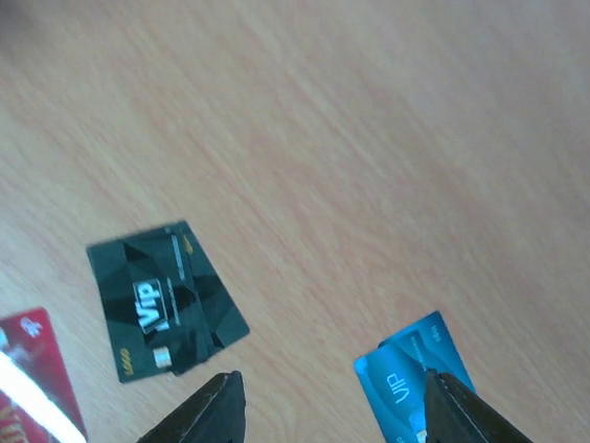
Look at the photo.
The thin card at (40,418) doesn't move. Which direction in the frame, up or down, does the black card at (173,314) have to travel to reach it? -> Down.
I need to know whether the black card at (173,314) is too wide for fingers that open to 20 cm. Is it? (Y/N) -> N.
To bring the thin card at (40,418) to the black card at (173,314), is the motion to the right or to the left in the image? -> Right.
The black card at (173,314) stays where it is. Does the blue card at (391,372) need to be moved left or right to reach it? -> Left.
